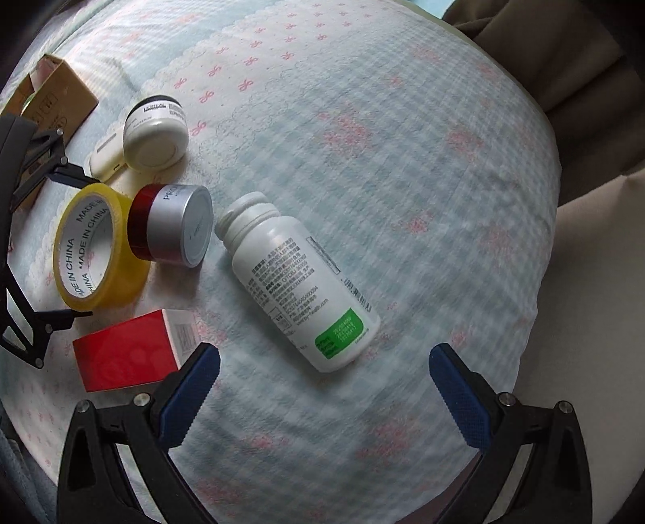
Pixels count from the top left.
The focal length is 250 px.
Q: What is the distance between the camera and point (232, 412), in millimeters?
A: 148mm
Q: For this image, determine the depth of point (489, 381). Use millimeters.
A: 180mm
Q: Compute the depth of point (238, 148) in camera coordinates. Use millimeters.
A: 164mm
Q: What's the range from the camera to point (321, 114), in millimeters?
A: 173mm
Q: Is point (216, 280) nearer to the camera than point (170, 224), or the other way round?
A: Point (170, 224)
